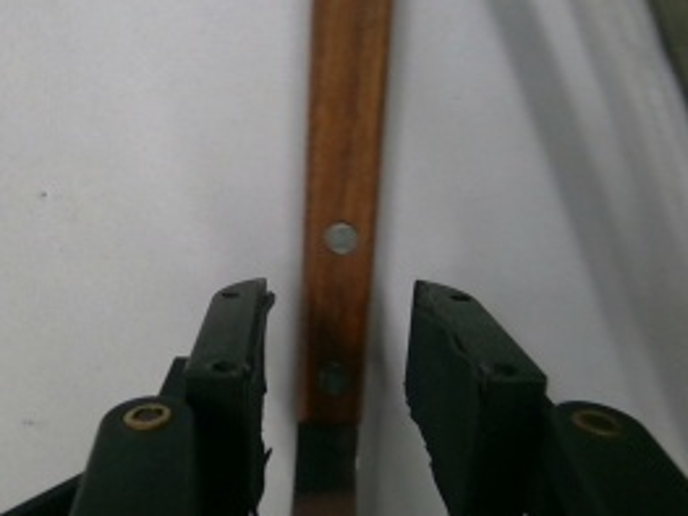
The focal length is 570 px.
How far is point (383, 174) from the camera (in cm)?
11.7
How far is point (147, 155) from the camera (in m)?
0.117
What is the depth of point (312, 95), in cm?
10.8
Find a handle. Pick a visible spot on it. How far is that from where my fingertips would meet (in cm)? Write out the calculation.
Where the fingertips would meet: at (327, 316), depth ≈ 11.2 cm
Handle: at (344, 189), depth ≈ 10.8 cm
Forward = object depth - fingertip depth = 10.8 - 11.2 = -0.4 cm
Right of the fingertips ≈ 0.3 cm
Down from the fingertips ≈ -2.4 cm
Straight-line distance = sqrt(forward^2 + right^2 + down^2) = sqrt((-0.4)^2 + 0.3^2 + (-2.4)^2) = 2.5 cm
